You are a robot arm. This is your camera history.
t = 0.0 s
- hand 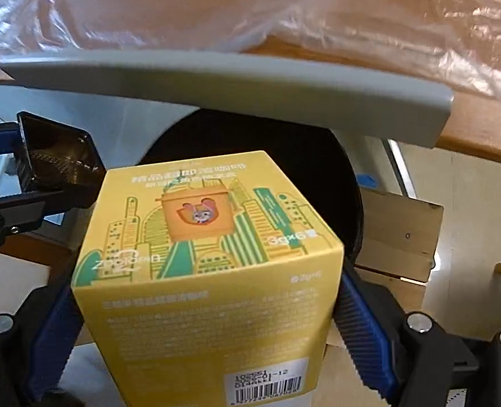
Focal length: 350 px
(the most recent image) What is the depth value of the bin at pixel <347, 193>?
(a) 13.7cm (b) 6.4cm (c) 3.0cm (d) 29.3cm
d
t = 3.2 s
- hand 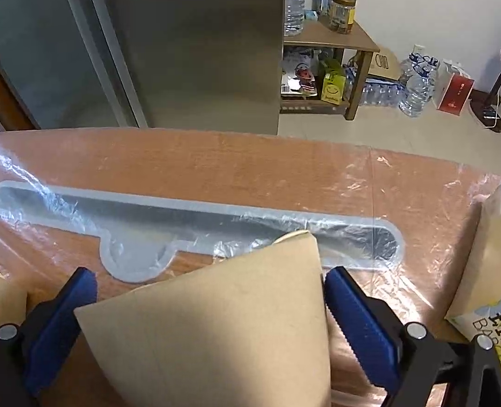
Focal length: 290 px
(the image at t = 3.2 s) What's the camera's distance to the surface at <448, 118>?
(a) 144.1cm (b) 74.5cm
a
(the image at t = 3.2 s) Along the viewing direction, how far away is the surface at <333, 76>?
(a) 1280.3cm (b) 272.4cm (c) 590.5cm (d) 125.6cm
d
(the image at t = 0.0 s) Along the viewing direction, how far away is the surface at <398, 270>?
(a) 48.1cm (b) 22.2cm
a
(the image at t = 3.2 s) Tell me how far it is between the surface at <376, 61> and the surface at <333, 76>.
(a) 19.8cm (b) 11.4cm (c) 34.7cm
c
